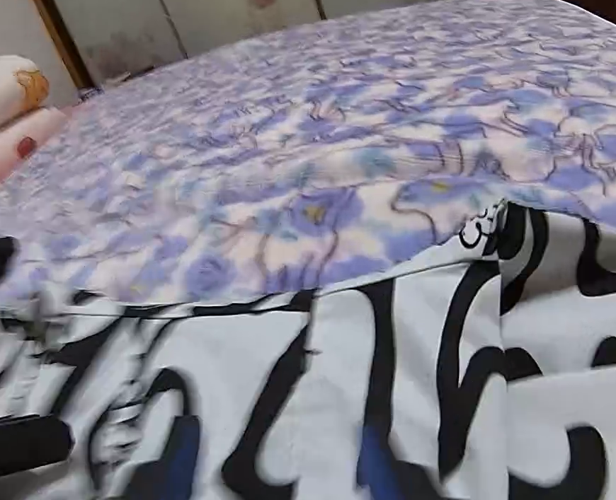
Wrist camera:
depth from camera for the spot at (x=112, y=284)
approximately 34.9 cm
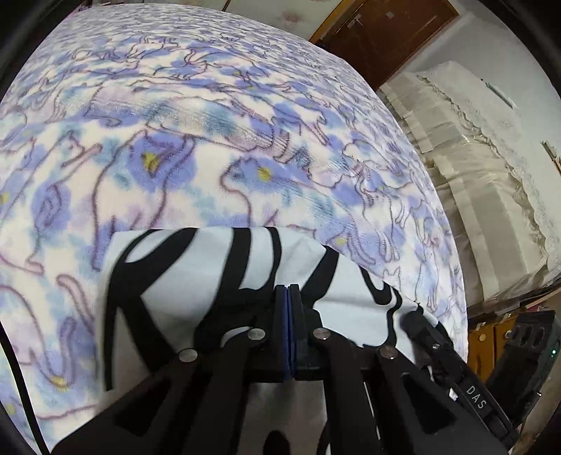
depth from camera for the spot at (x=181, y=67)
approximately 17.7 cm
